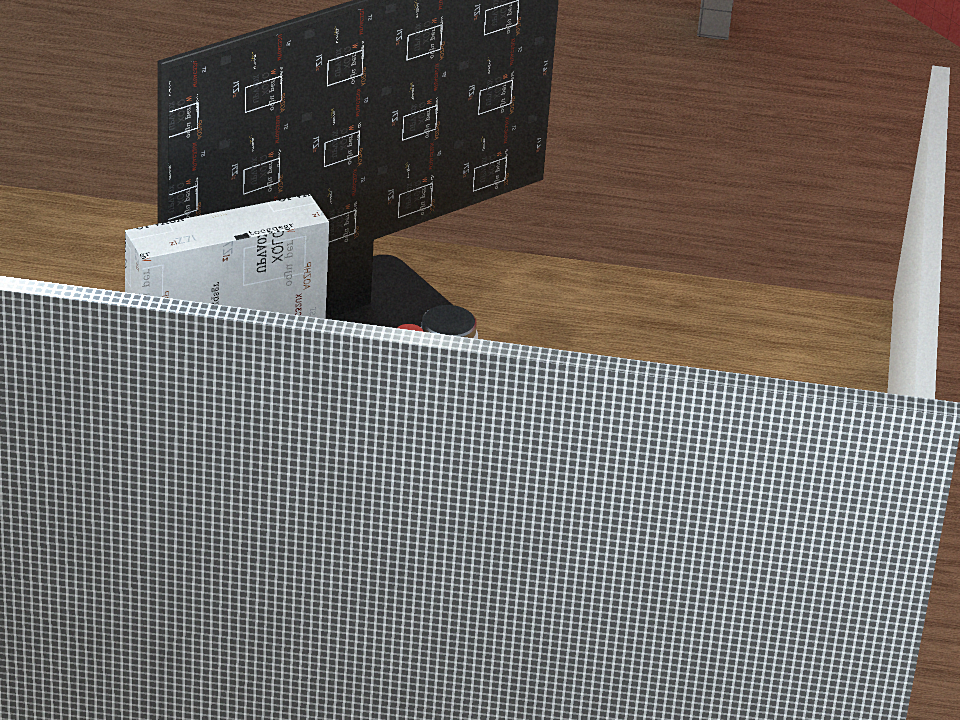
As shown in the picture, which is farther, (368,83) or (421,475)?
(368,83)

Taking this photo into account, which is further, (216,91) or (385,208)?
(385,208)

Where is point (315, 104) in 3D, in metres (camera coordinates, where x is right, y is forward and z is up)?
(-0.179, 3.543, 0.278)

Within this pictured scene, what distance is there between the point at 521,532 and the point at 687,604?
0.166m

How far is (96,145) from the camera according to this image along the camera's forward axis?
571.2cm

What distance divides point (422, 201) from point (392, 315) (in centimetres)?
14.0

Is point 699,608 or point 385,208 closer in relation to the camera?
point 699,608

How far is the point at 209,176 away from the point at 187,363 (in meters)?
0.672

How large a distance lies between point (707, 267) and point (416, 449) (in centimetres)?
268.7

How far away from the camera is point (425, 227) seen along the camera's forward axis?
5570mm

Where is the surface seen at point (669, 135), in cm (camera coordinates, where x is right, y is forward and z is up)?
(34.1, 584.9, 40.4)

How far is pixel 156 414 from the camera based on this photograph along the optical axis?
290.4 centimetres

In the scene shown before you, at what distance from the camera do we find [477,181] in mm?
3766

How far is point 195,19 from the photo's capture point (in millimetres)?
6071

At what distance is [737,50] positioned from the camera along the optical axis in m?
6.099

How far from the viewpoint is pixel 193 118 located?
3.446m

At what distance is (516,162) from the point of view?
3.789m
